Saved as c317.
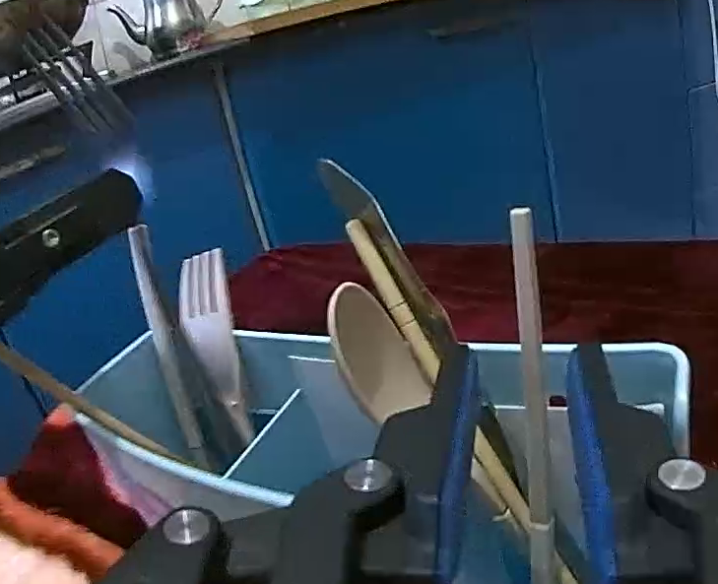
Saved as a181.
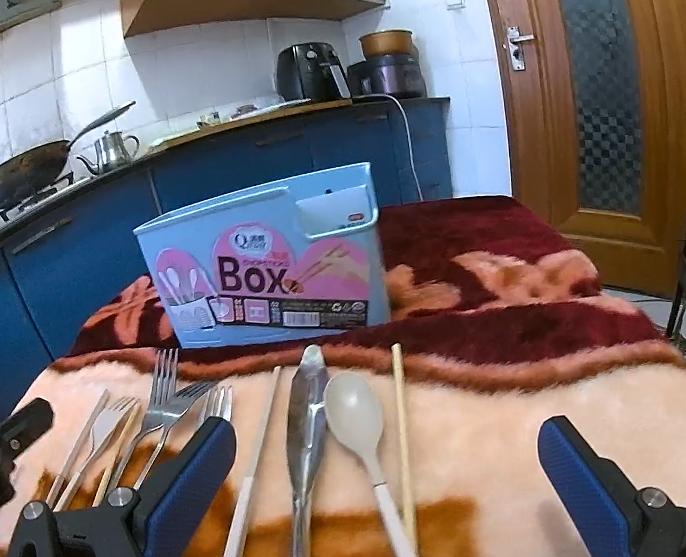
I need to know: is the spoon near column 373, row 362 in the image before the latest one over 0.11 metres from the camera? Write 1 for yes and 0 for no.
1
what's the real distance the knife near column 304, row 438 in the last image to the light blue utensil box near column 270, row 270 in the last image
0.121 metres
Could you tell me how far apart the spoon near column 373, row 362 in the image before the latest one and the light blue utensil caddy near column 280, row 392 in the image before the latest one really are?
0.070 metres
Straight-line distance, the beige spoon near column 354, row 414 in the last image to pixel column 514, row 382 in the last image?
0.087 metres
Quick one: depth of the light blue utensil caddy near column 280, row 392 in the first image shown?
0.219 metres
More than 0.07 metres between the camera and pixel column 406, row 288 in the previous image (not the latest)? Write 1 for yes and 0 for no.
1
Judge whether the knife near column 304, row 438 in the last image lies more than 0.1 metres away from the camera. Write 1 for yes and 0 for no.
1
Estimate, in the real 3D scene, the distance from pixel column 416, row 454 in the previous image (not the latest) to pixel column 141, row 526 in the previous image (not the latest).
0.257 metres
